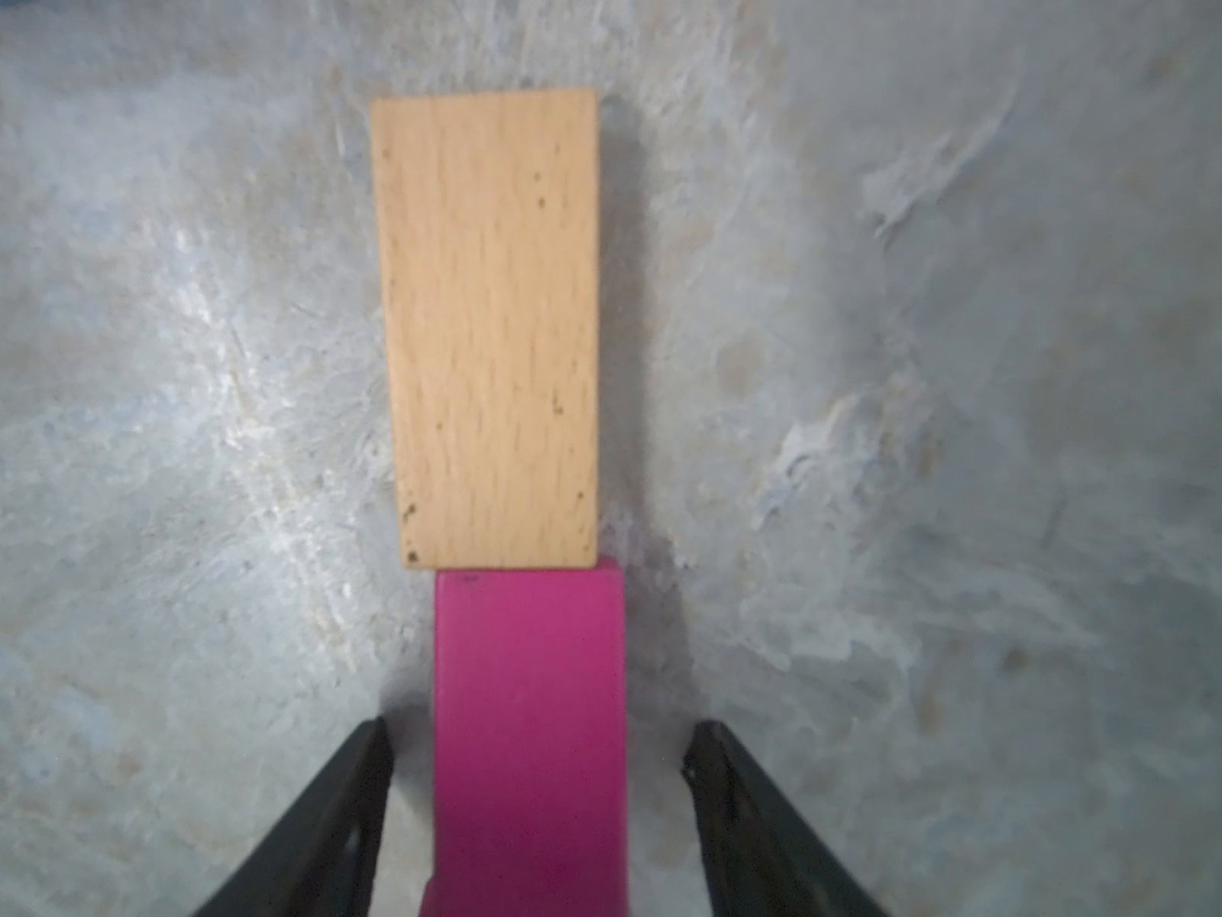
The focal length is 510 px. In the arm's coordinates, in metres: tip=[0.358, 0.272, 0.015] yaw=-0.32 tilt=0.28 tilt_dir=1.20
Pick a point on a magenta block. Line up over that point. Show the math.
Magenta block: pixel (529, 731)
Spot straight below the gripper: (551, 752)
Offset right in the image ≈ -0.004 m
Offset up in the image ≈ 0.015 m
Image right, in the arm's axes = (cos(yaw), sin(yaw)) = (cos(-0.32), sin(-0.32)) = (0.949, -0.315)
Image up, in the arm's axes = (-sin(yaw), cos(yaw)) = (0.315, 0.949)
Move = offset right × image right + offset up × image up = -0.004 × (0.949, -0.315) + 0.015 × (0.315, 0.949) = (0.001, 0.015) m
Goal = tip + move = (0.358, 0.272) + (0.001, 0.015) = (0.359, 0.287) m
Distance to move = √(0.001² + 0.015²) = 0.015 m
Lined up already (within 0.02 m)? 0.015 < 0.02, so yes
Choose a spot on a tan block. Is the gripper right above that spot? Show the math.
Tan block: pixel (489, 325)
Spot straight below the gripper: (551, 752)
Offset right in the image ≈ -0.010 m
Offset up in the image ≈ 0.071 m
Image right, in the arm's axes = (cos(yaw), sin(yaw)) = (cos(-0.32), sin(-0.32)) = (0.949, -0.315)
Image up, in the arm's axes = (-sin(yaw), cos(yaw)) = (0.315, 0.949)
Move = offset right × image right + offset up × image up = -0.010 × (0.949, -0.315) + 0.071 × (0.315, 0.949) = (0.013, 0.071) m
Goal = tip + move = (0.358, 0.272) + (0.013, 0.071) = (0.371, 0.343) m
Distance to move = √(0.013² + 0.071²) = 0.072 m
Lined up (within 0.02 m)? 0.072 ≥ 0.02, so no
